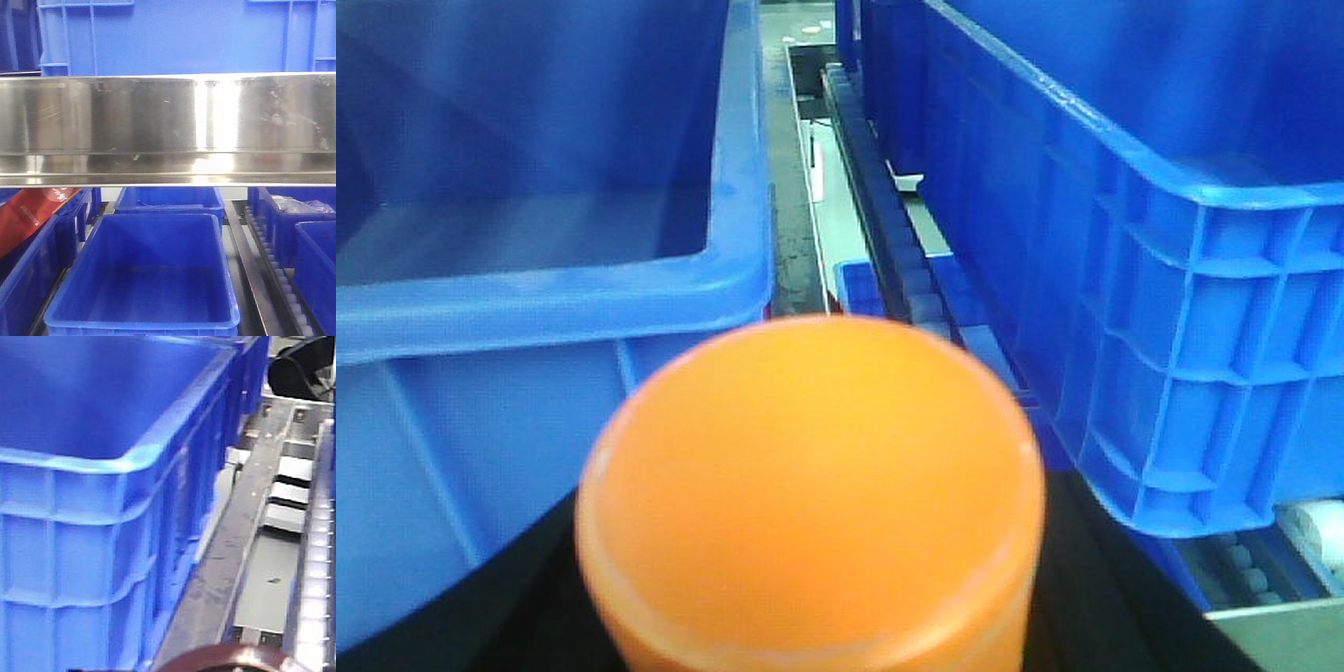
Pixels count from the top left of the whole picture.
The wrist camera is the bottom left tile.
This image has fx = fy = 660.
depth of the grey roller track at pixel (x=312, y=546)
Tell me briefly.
That's 0.633 meters.
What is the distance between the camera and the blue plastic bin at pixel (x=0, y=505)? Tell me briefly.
Around 0.322 meters.
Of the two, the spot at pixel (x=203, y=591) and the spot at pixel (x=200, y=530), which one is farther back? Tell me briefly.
The spot at pixel (x=200, y=530) is further away.
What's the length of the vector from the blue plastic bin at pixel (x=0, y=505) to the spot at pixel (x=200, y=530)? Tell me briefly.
My estimate is 0.283 meters.
